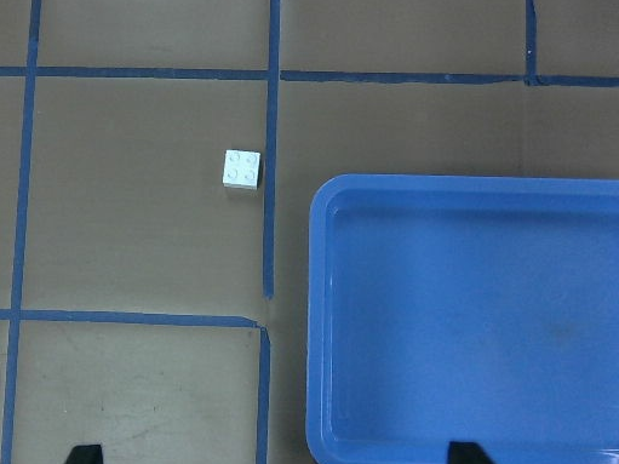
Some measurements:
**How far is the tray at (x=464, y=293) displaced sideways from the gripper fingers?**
202 millimetres right

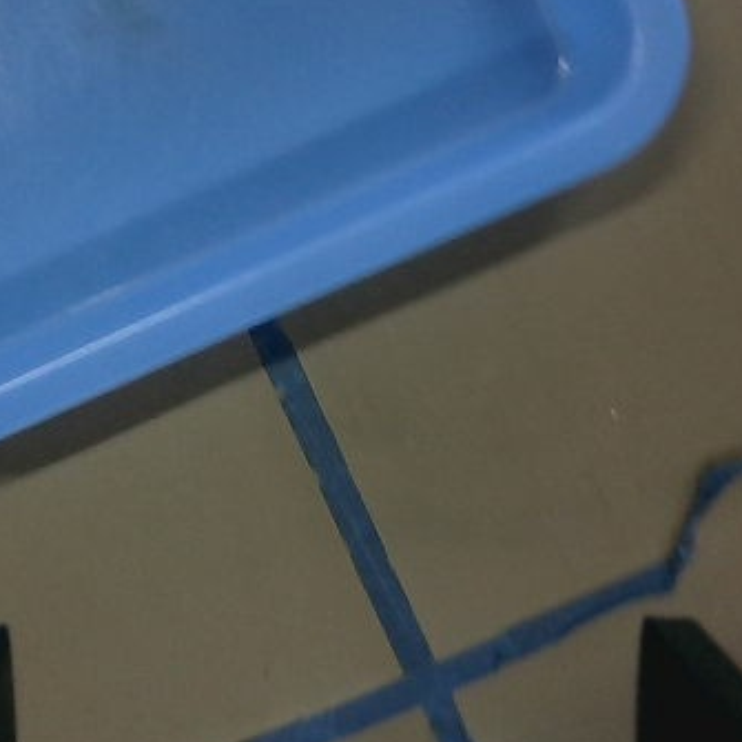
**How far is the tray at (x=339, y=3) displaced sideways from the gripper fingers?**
16 millimetres right

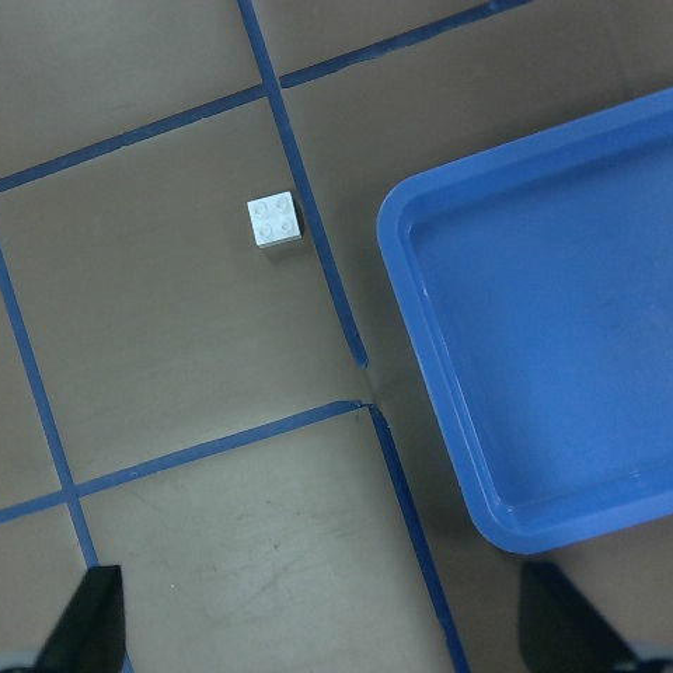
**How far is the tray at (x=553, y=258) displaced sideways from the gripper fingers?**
174 millimetres right

